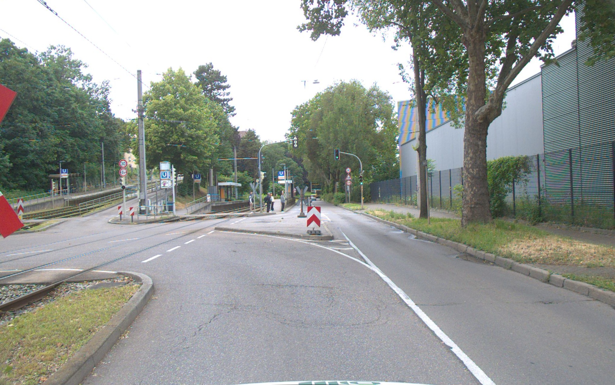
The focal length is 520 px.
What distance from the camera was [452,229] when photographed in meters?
17.6

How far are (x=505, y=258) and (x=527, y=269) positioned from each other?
1259 millimetres

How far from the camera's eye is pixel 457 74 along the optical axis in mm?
24170

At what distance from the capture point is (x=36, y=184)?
228ft

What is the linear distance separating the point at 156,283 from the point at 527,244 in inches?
346

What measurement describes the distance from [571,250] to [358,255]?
5.00 meters

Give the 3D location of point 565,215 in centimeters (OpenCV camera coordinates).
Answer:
(882, 86, 1805)

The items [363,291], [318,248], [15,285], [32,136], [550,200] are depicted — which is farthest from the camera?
[32,136]

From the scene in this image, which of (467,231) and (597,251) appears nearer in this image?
(597,251)

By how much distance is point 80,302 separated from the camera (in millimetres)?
7215

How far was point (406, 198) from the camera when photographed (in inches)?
1874

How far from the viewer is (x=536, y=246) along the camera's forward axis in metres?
12.3

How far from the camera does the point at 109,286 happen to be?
888cm

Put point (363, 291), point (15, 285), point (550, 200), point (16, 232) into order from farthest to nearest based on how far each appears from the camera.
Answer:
point (550, 200) → point (15, 285) → point (363, 291) → point (16, 232)

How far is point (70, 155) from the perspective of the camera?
70.8 m

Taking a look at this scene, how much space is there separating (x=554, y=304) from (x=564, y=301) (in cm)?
38

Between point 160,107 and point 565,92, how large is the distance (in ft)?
135

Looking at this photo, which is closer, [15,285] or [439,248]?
[15,285]

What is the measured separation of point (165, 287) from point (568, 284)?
692 centimetres

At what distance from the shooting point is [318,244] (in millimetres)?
16408

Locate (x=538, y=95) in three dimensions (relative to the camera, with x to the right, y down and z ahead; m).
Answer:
(12.06, -4.76, 27.54)

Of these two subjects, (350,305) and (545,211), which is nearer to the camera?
(350,305)

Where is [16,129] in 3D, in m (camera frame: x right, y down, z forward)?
(-34.68, -6.62, 60.55)
